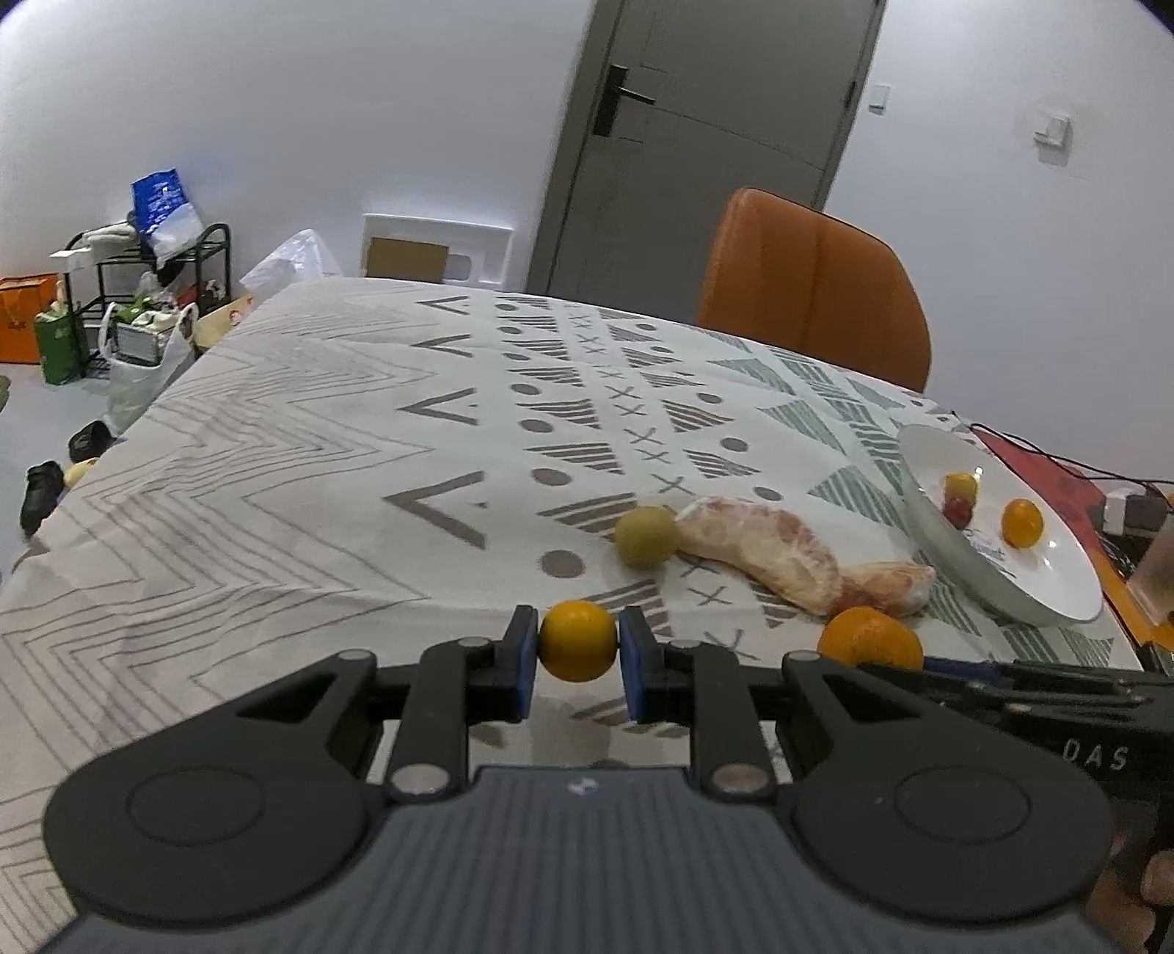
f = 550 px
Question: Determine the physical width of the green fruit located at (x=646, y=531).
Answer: 1.1 in

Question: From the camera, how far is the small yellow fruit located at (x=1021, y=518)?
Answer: 12.5 in

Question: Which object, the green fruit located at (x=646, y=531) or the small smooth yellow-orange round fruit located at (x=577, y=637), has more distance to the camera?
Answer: the green fruit

